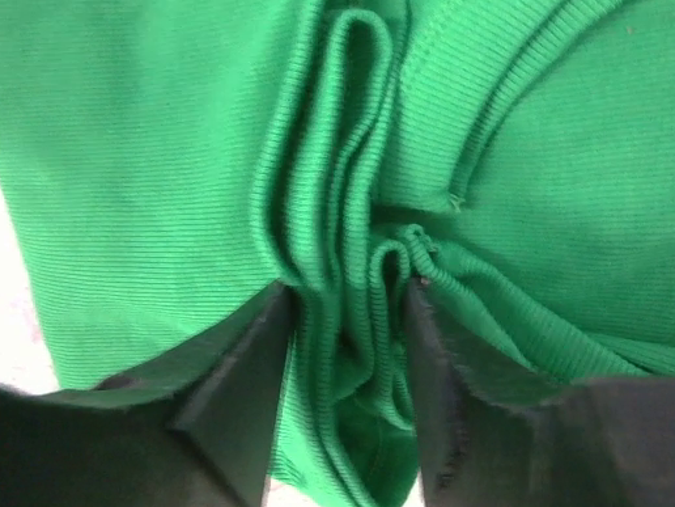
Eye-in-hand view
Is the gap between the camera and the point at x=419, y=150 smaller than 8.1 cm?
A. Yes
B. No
B
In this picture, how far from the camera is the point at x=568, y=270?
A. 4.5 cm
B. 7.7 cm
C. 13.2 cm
C
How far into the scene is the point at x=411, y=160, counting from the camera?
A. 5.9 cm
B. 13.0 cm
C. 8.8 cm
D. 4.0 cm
B
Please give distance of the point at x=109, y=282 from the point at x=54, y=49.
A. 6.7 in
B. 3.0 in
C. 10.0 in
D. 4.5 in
B
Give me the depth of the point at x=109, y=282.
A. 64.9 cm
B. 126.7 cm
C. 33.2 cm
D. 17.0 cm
D
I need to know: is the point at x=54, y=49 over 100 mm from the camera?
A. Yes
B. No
A
